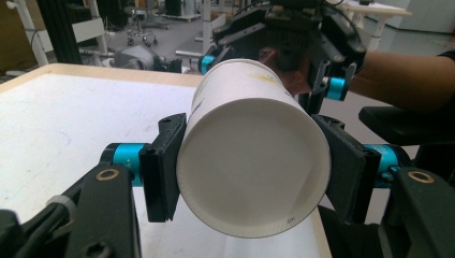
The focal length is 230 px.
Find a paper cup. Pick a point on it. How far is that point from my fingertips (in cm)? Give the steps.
Where the fingertips would meet: at (247, 144), depth ≈ 11.4 cm
Paper cup: at (253, 161), depth ≈ 8.0 cm
Forward = object depth − fingertip depth = 8.0 − 11.4 = -3.4 cm
Right of the fingertips ≈ -0.1 cm
Down from the fingertips ≈ 0.4 cm
Straight-line distance = √(forward² + right² + down²) = √((-3.4)² + (-0.1)² + 0.4²) = 3.4 cm
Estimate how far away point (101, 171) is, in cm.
6.6
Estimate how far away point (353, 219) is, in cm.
7.7
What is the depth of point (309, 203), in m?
0.083
